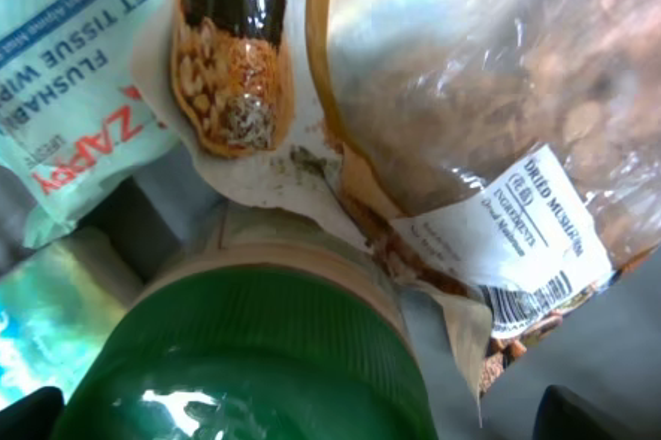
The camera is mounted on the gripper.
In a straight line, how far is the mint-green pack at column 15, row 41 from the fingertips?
10 centimetres
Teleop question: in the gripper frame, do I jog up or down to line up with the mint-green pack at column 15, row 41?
up
